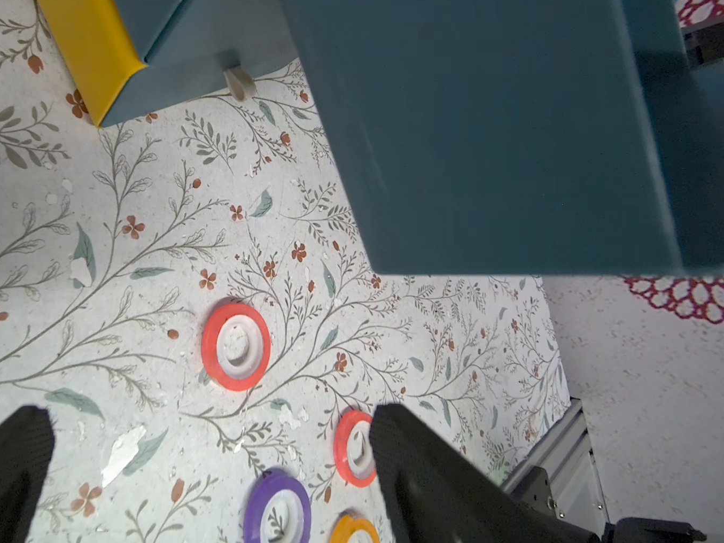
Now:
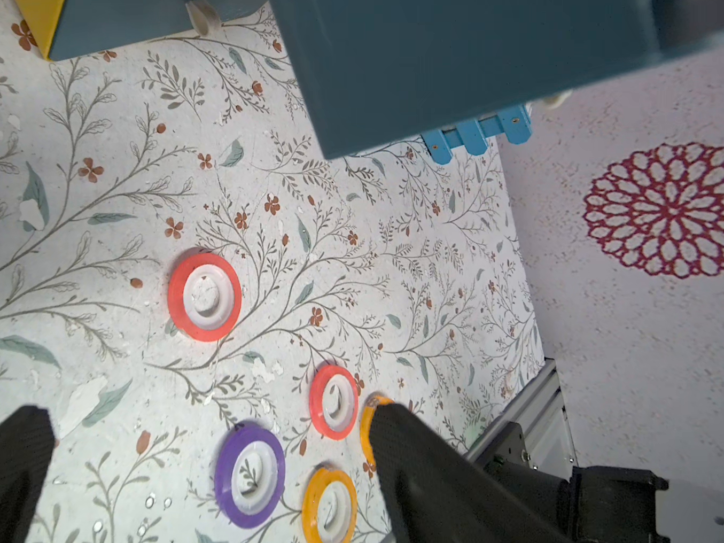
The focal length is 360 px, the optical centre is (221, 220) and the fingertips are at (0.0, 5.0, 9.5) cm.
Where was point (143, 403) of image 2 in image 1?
[178, 451]
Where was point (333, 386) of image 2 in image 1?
[357, 432]
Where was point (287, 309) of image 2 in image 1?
[312, 355]
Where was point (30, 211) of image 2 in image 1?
[79, 269]
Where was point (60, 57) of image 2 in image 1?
[109, 124]
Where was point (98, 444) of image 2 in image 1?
[137, 493]
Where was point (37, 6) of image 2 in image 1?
[94, 85]
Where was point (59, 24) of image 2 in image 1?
[114, 103]
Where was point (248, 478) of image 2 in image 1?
[275, 526]
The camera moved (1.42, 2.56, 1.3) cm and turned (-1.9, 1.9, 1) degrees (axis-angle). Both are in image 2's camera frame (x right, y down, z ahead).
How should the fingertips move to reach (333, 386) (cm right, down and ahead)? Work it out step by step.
Match in image 1: (357, 432)
Lens distortion: small, but non-square pixels can throw off triangulation
Depth by eye ≈ 29.6 cm
Right of the camera ≈ 9.3 cm
Down from the camera ≈ 12.9 cm
Offset = (right, down, depth) − fingertips = (9.3, 12.9, 29.6) − (0.0, 5.0, 9.5) = (9.3, 7.9, 20.1) cm
If I closed now, would that point be between the fingertips? no
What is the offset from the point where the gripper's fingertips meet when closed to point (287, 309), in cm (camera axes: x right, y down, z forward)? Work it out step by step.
Match in image 1: (312, 355)
Lens distortion: small, but non-square pixels can throw off triangulation
Depth by eye ≈ 28.3 cm
Right of the camera ≈ 5.2 cm
Down from the camera ≈ 6.6 cm
Offset = (right, down, depth) − fingertips = (5.2, 6.6, 28.3) − (0.0, 5.0, 9.5) = (5.2, 1.6, 18.8) cm
If I closed now, would that point be between the fingertips? no
